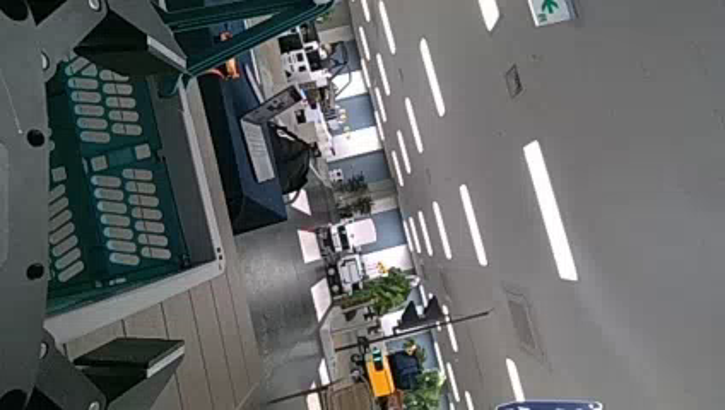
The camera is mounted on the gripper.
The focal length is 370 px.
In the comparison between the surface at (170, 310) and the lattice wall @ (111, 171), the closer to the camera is the lattice wall @ (111, 171).
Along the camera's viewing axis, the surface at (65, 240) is 31.9 cm out.
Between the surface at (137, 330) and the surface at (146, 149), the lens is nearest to the surface at (146, 149).
